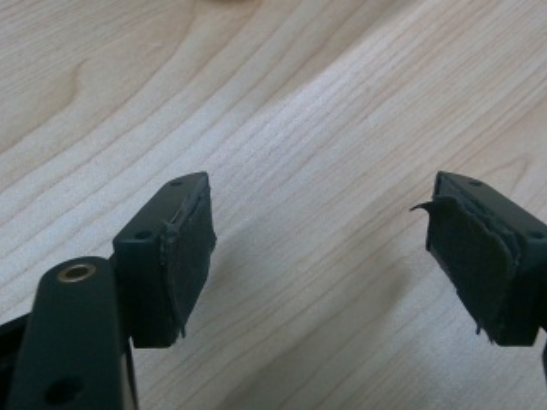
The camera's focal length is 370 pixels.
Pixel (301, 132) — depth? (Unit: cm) 12.9 cm
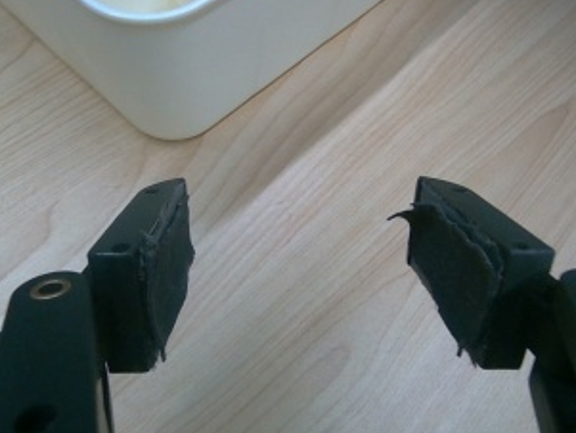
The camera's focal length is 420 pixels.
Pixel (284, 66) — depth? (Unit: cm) 21.7 cm
